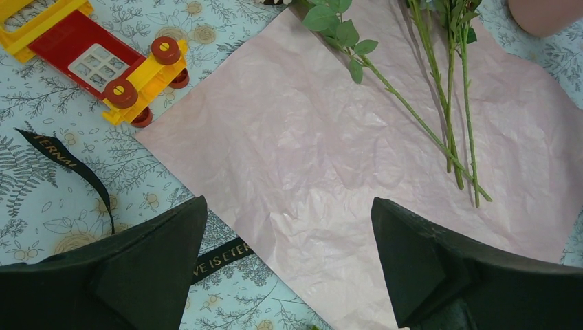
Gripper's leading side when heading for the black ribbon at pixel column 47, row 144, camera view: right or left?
left
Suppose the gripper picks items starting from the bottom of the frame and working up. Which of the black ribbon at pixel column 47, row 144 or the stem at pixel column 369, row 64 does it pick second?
the stem
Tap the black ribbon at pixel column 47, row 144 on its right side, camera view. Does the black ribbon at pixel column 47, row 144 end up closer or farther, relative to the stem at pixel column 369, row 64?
farther
